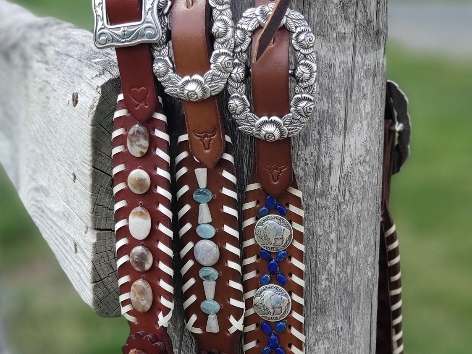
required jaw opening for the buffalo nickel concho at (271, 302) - 2 cm
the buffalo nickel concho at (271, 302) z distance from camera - 53 cm
